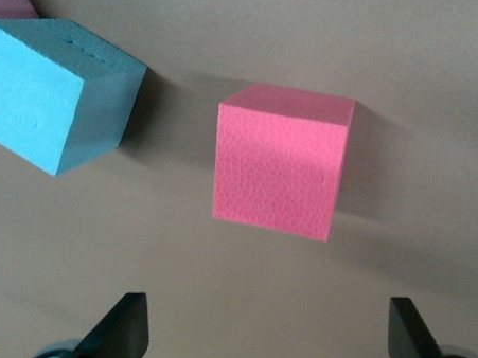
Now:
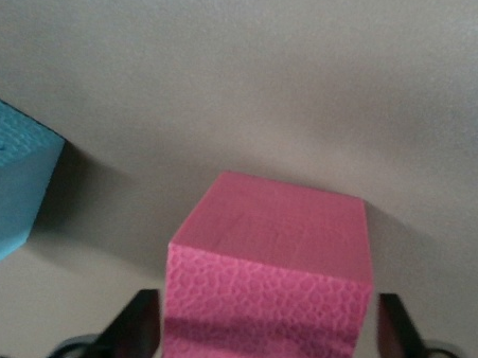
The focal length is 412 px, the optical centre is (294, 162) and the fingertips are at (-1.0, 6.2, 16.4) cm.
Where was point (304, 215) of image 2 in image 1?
[310, 103]
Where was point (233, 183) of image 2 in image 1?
[263, 89]
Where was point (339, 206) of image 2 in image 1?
[336, 100]
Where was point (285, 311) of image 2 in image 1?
[292, 148]
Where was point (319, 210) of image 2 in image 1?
[321, 100]
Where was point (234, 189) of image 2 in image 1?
[264, 89]
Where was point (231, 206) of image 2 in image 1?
[260, 94]
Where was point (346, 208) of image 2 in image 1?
[341, 101]
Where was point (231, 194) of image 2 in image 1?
[261, 90]
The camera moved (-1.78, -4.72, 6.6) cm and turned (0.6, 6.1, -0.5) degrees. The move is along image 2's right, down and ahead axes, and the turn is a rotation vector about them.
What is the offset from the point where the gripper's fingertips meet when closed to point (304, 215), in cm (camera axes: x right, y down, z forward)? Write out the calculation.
In image 1: (310, 103)
Lens distortion: small
With the camera's turn undone = (310, 103) rotated by (-0.6, -6.1, 0.5) degrees = (267, 107)
Disparity in y = 107 - 215 = -108 px
Pixels from centre = 107 - 162 = -55 px
Depth = (focal length · move down - pixels from centre · move ahead) / disparity = (412 · (-4.72) - (-55) · 6.6) / (-108) = (-1944.64 - (-363)) / (-108) = -1581.64 / (-108) = 14.6 cm
Right of the camera = (x - centre x) · depth / focal length = (304 - 294) · 14.6 / 412 = 0.4 cm
Down from the camera = (y - centre y) · depth / focal length = (215 - 162) · 14.6 / 412 = 1.9 cm
From the fingertips = (right, down, depth) - fingertips = (0.4, 1.9, 14.6) - (-1.0, 6.2, 16.4) = (1.4, -4.3, -1.8) cm
Between the fingers? no
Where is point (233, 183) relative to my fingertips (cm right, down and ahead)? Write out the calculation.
In image 1: (263, 89)
Lens distortion: small
With the camera's turn undone = (263, 89) rotated by (-0.6, -6.1, 0.5) degrees = (219, 92)
Disparity in y = 92 - 183 = -91 px
Pixels from centre = 92 - 162 = -70 px
Depth = (focal length · move down - pixels from centre · move ahead) / disparity = (412 · (-4.72) - (-70) · 6.6) / (-91) = (-1944.64 - (-462)) / (-91) = -1482.64 / (-91) = 16.3 cm
Right of the camera = (x - centre x) · depth / focal length = (233 - 294) · 16.3 / 412 = -2.4 cm
Down from the camera = (y - centre y) · depth / focal length = (183 - 162) · 16.3 / 412 = 0.8 cm
From the fingertips = (right, down, depth) - fingertips = (-2.4, 0.8, 16.3) - (-1.0, 6.2, 16.4) = (-1.4, -5.4, -0.1) cm
Between the fingers? no
